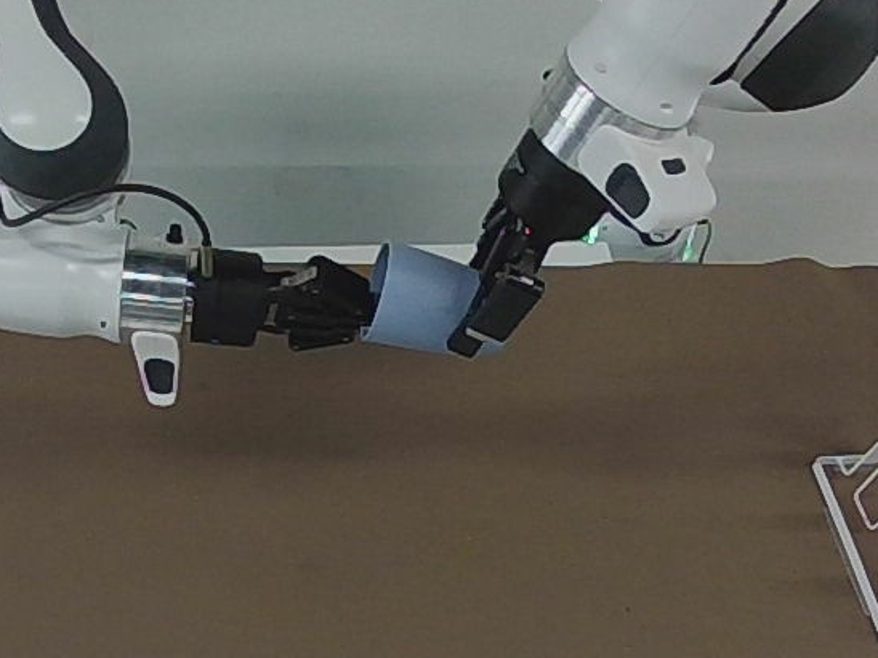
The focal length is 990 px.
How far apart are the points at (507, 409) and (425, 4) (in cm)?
86.1
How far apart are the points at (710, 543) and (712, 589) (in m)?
0.054
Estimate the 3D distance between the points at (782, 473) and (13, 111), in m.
0.848
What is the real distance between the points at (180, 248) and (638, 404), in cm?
60.9
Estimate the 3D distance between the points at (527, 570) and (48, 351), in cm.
59.9
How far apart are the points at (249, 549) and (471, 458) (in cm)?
26.5
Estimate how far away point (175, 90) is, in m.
1.741
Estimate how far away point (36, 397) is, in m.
1.111
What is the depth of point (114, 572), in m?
0.986
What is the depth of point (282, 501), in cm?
103.8
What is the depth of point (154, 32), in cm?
165.0
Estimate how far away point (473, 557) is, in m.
1.001
